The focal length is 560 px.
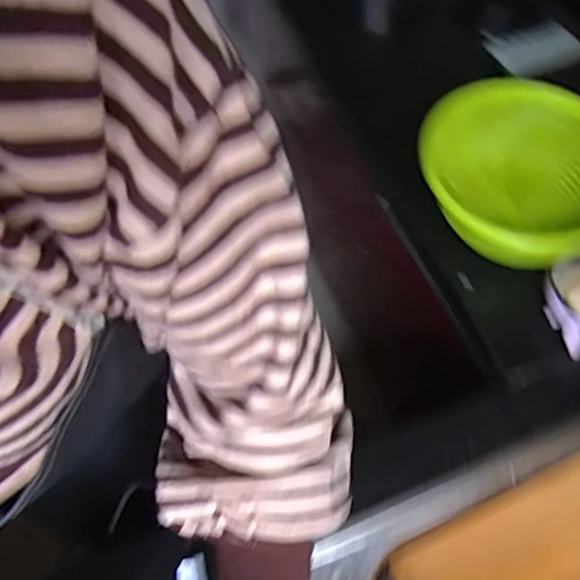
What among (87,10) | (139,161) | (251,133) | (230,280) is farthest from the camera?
(230,280)

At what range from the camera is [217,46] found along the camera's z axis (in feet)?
0.68

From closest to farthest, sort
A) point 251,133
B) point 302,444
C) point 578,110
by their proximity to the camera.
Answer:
1. point 251,133
2. point 302,444
3. point 578,110

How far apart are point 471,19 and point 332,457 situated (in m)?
0.89

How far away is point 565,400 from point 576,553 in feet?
0.54

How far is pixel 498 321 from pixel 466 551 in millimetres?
273

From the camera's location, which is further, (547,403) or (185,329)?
(547,403)

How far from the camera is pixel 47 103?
0.560 ft

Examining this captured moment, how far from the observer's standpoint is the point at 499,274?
676mm

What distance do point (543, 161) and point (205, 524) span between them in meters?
0.64

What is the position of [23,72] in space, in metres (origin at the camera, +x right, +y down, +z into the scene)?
(-0.069, -0.056, 0.165)

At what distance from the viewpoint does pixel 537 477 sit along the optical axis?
0.57 meters

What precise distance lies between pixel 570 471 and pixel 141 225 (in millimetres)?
545

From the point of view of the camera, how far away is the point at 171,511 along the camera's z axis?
1.163ft

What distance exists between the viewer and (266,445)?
1.119 feet

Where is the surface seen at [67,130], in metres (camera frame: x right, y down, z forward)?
(-0.063, -0.045, 0.176)

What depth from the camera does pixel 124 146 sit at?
19.6 centimetres

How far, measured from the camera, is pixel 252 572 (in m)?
0.38

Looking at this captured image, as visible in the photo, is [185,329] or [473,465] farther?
[473,465]

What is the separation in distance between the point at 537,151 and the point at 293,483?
0.60 metres

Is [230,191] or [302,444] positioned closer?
[230,191]

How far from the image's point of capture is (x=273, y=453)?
0.34 meters

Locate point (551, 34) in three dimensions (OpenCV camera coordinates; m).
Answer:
(0.430, -0.415, 0.912)
